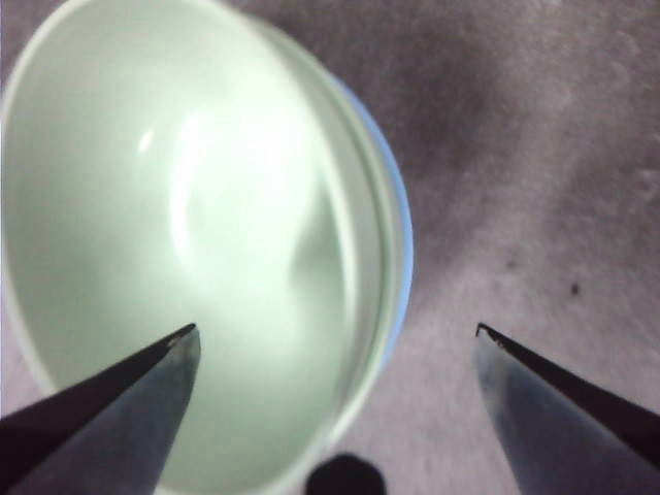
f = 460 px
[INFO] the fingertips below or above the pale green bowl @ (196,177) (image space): below
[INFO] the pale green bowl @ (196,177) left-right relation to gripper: left
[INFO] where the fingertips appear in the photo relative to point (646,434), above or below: above
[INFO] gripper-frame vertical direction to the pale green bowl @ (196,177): up
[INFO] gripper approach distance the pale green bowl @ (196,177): 7.8 cm
